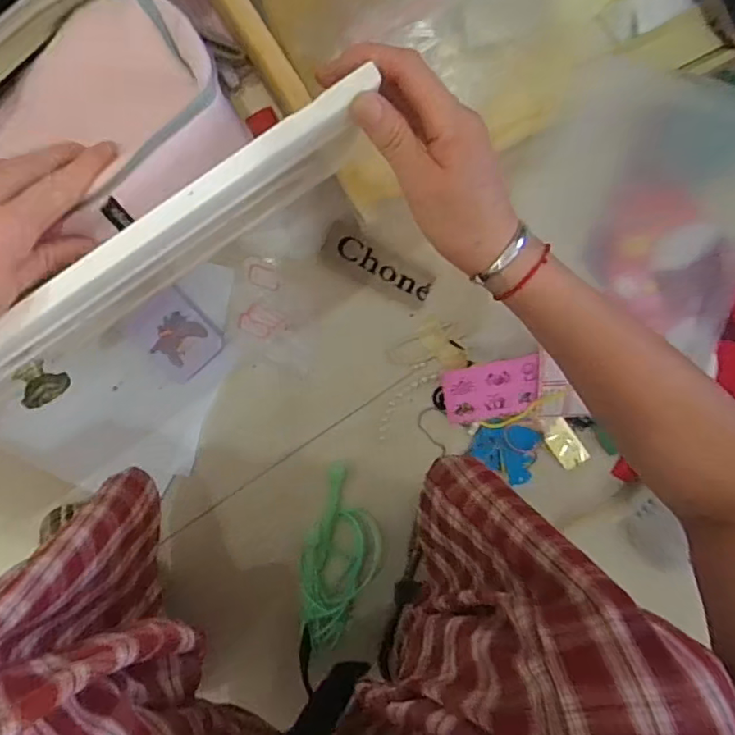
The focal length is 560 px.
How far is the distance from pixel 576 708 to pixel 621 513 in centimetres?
45.0

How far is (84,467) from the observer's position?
586 millimetres

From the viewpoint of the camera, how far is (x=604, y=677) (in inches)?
8.81

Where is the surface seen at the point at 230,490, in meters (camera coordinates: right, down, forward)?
(-0.151, 0.134, 0.618)

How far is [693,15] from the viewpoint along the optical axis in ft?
1.73

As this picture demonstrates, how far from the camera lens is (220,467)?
612mm

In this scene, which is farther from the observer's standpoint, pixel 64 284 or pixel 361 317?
pixel 361 317

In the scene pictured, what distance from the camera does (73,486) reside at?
586mm

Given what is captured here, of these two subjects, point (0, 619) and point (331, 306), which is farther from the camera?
point (331, 306)

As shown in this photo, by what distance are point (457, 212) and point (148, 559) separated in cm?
38.8

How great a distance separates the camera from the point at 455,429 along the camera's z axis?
61.0 centimetres

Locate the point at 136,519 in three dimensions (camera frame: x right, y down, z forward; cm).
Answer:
(-18.1, 11.9, 44.2)

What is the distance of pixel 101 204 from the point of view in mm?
310

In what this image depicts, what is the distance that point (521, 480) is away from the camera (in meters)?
0.61

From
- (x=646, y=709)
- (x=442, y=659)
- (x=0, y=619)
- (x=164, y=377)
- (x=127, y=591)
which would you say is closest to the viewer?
(x=646, y=709)

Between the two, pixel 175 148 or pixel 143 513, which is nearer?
pixel 175 148

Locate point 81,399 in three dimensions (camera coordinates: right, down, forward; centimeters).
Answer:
(-29.3, 3.3, 57.7)

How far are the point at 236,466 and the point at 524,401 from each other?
31.8 centimetres

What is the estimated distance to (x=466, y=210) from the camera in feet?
1.04

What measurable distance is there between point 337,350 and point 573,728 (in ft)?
1.38

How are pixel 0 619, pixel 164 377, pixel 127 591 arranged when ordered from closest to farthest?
pixel 0 619 → pixel 127 591 → pixel 164 377

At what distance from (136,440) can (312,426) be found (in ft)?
0.60

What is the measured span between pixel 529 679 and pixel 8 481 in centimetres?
54.9
